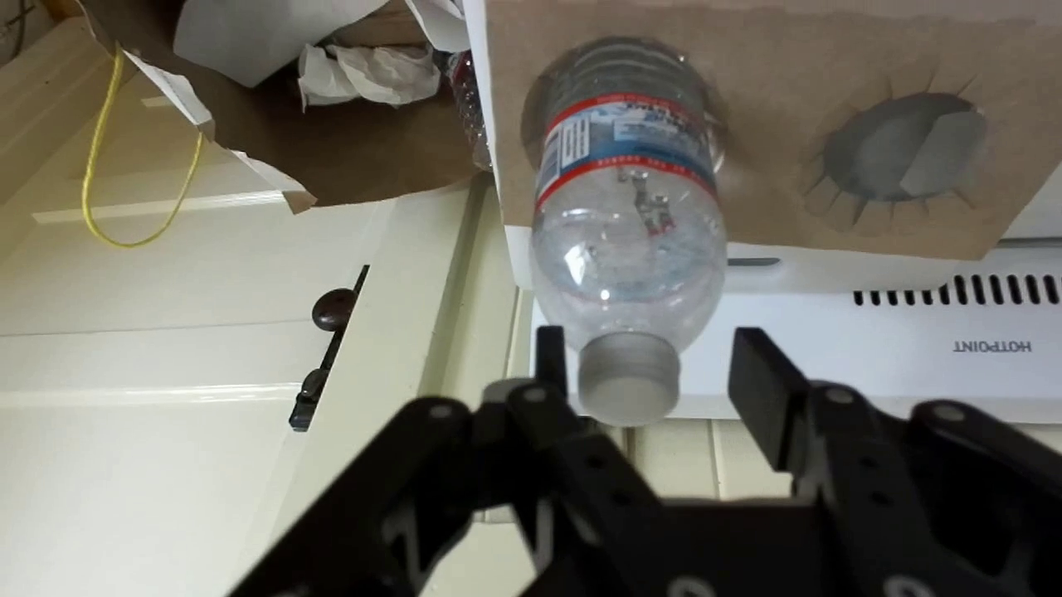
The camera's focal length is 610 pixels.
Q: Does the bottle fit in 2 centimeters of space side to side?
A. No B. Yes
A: A. No
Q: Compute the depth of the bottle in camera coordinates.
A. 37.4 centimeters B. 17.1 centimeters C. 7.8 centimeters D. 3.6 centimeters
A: B. 17.1 centimeters
